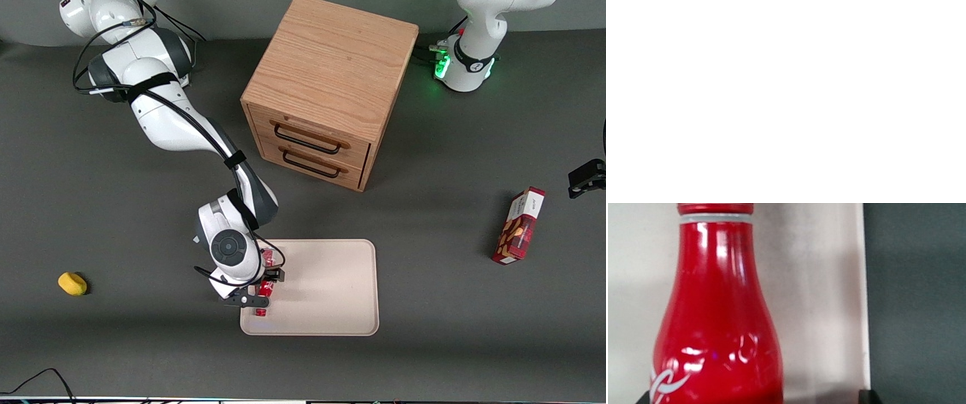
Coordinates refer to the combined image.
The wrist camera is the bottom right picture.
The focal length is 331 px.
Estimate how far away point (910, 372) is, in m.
0.165
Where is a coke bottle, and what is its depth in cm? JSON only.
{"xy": [719, 360], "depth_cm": 11.1}
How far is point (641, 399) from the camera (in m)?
0.132
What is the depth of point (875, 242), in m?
0.159
